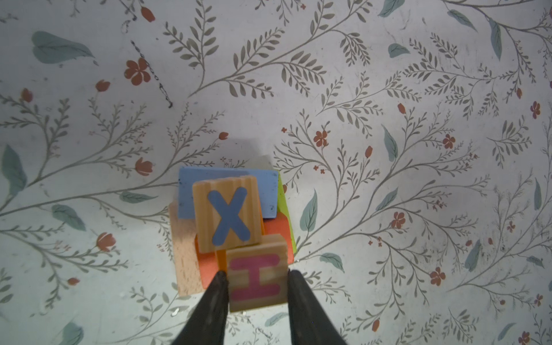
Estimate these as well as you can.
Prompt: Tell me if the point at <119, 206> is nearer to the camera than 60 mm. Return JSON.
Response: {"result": false}

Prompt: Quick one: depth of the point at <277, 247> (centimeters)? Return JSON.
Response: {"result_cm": 9.1}

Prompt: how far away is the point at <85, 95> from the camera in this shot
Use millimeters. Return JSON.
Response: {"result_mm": 126}

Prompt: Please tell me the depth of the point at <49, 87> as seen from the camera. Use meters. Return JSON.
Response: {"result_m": 0.122}

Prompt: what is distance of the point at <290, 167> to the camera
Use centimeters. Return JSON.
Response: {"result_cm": 15.8}

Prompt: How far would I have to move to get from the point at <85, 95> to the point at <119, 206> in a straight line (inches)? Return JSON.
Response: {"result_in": 2.8}

